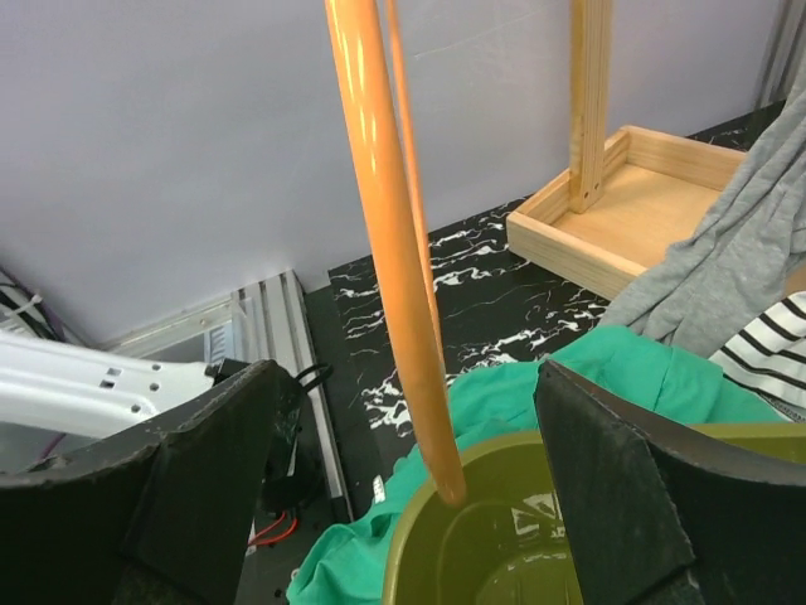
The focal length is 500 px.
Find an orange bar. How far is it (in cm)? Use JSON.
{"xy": [357, 38], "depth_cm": 10.5}
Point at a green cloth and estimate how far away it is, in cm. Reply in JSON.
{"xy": [664, 378], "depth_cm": 35.5}
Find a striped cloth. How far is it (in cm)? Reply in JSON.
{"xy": [762, 358], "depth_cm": 38.0}
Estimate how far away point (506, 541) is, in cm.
32.8
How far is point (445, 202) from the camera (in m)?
0.667
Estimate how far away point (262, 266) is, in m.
0.657
